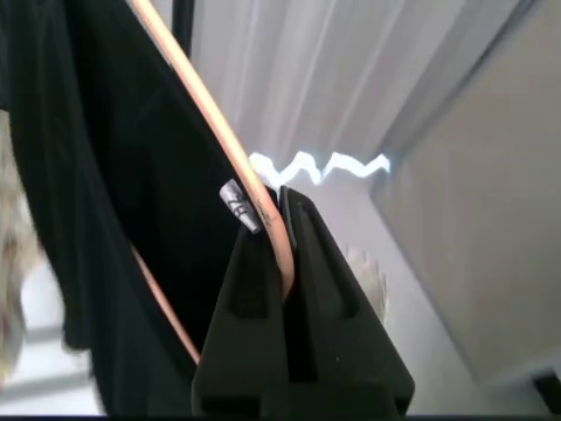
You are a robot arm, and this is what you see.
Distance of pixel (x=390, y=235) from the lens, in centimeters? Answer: 152.4
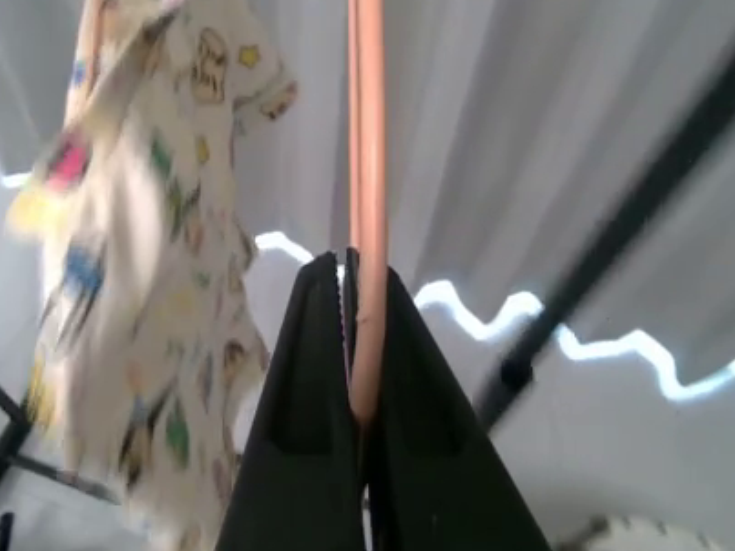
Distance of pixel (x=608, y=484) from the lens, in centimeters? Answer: 115.6
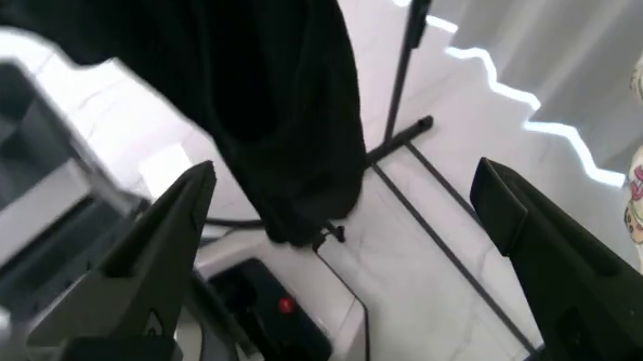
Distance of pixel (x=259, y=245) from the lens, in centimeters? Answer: 78.9
